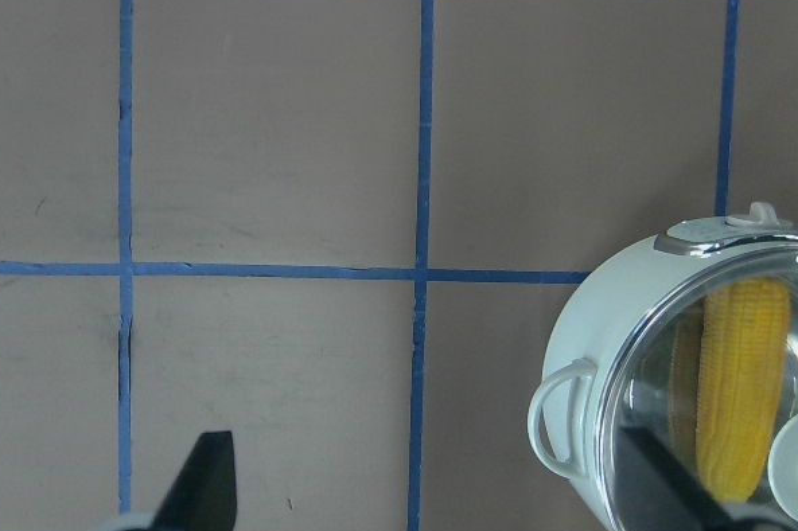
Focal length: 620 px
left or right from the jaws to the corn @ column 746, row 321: right
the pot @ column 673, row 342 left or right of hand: right
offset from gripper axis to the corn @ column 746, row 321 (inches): right by 9.3; down by 1.5
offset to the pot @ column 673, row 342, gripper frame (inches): right by 8.6; down by 2.7; forward by 12.2
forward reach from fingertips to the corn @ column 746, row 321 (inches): 9.8
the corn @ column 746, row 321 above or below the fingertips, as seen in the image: above
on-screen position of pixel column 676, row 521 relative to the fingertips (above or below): below
